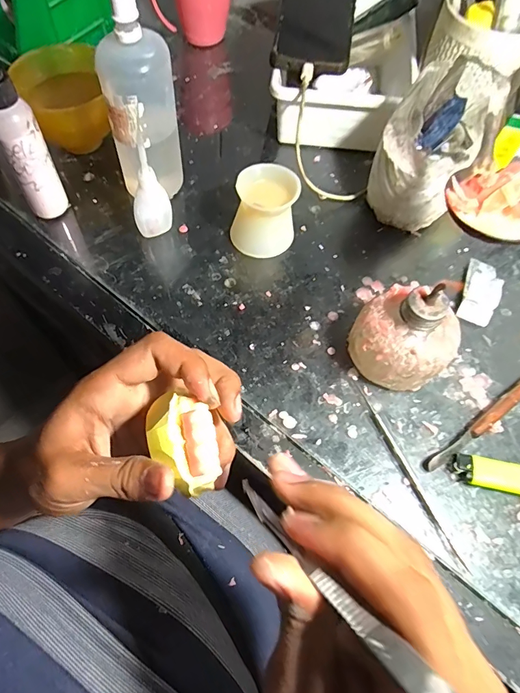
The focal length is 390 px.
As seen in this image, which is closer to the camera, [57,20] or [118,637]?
[118,637]

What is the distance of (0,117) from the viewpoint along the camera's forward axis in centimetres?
31.5

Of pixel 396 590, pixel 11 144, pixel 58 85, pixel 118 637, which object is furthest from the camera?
pixel 58 85

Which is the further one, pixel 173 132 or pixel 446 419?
pixel 173 132

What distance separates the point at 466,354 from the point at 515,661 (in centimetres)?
22.7

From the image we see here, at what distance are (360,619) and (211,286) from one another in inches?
11.90

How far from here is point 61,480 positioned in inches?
7.08

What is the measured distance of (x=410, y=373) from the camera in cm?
30.8

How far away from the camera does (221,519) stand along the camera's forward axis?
1.053ft

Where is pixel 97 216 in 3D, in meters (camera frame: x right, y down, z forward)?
(-0.169, -0.128, 0.403)

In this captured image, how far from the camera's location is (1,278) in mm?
731

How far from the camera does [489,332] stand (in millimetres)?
378

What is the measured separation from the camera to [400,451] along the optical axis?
1.020 ft

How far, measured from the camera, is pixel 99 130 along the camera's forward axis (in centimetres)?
41.6

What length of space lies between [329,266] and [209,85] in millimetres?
295

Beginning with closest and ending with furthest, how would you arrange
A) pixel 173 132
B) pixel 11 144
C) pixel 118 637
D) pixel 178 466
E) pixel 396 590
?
pixel 396 590 → pixel 178 466 → pixel 118 637 → pixel 11 144 → pixel 173 132

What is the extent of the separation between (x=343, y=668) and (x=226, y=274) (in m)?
0.318

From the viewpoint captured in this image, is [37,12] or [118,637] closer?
[118,637]

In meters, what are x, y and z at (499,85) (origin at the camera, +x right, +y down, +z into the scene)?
(0.152, -0.164, 0.306)

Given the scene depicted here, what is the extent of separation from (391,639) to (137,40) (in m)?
0.408

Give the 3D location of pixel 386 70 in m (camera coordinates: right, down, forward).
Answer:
(0.149, -0.332, 0.565)

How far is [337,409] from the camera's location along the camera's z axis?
0.325m

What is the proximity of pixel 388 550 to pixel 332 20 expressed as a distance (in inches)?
23.44
